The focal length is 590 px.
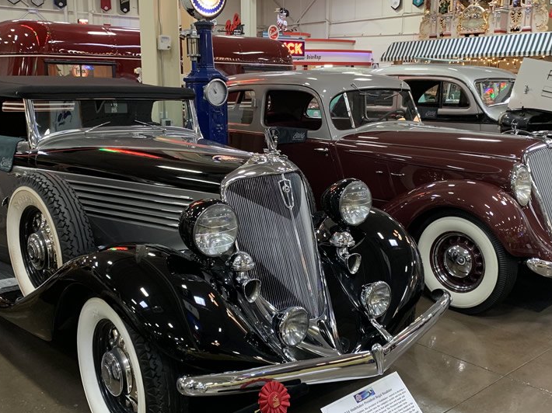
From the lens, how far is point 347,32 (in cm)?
2471

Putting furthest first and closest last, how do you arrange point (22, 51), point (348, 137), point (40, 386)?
point (22, 51)
point (348, 137)
point (40, 386)

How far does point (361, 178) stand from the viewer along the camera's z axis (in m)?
4.82

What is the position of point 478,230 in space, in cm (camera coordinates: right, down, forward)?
(135, 16, 390)

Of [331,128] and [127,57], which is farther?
[127,57]

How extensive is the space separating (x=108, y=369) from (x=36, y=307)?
0.48 metres

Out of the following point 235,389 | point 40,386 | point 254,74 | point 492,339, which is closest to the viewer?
point 235,389

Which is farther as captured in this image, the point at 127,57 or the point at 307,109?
the point at 127,57

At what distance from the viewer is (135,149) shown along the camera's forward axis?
10.6ft

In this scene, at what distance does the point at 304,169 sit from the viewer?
17.1 ft

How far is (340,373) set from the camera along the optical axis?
2.14 m

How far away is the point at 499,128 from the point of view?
640 cm

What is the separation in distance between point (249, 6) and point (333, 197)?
54.8 ft

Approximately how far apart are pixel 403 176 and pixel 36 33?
18.7 ft

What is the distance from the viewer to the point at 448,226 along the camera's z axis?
159 inches

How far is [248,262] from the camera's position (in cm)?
242

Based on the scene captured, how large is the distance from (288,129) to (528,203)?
6.71 ft

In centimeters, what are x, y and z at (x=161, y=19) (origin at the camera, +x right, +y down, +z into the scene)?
(-139, -226, 714)

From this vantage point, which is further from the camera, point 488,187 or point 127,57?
point 127,57

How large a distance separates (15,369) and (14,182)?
1.13 metres

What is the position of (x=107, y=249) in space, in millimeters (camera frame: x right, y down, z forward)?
(-709, 182, 2466)

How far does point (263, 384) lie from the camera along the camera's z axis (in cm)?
205

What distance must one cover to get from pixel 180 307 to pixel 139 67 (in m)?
7.04
